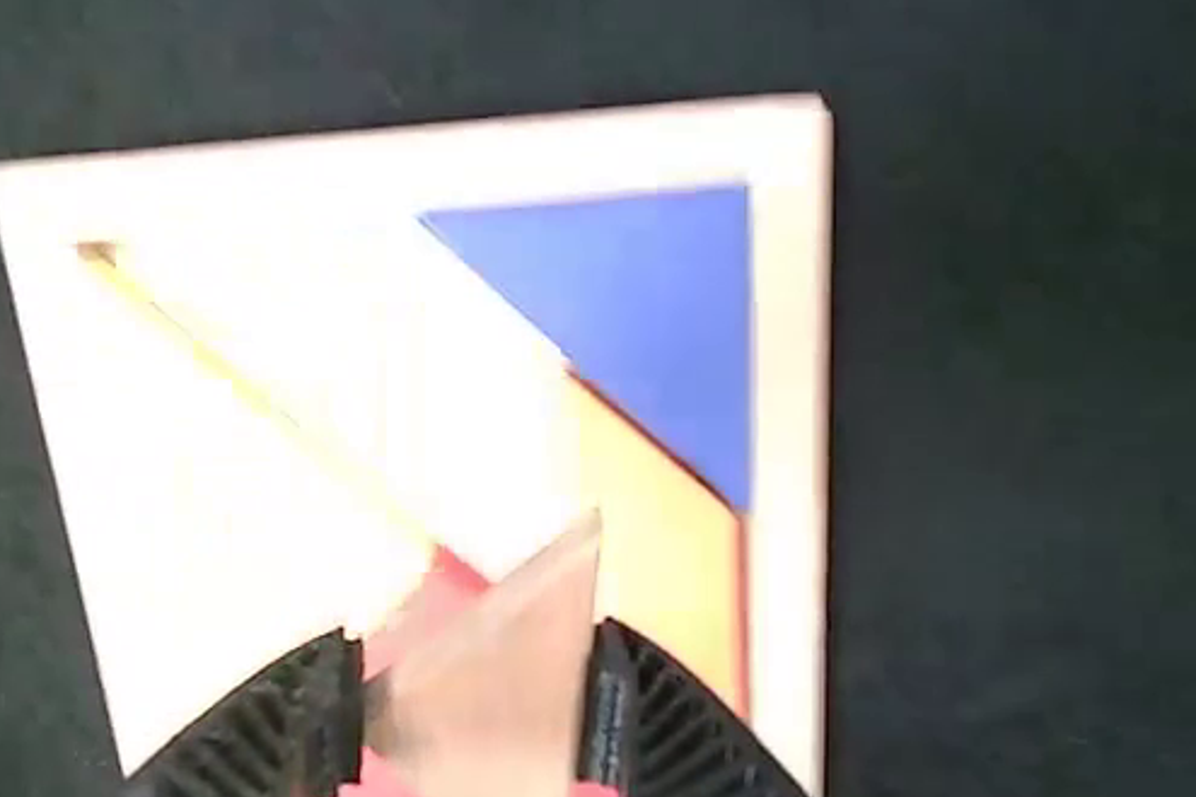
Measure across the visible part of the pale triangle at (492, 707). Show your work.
Actual span ≈ 2.6 cm
Edge pixels: (369, 692), (580, 718)
Apparent span = sqrt((580 - 369)^2 + (718 - 692)^2) = 213 px
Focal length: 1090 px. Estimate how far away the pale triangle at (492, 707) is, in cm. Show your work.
Depth = focal length * actual span / apparent span = 1090 * 2.6 / 213 = 13.3 cm
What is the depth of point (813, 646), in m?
0.183
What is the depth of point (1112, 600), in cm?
17.6
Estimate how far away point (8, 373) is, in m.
0.183
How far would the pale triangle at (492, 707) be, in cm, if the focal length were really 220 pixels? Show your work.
Depth = focal length * actual span / apparent span = 220 * 2.6 / 213 = 2.7 cm
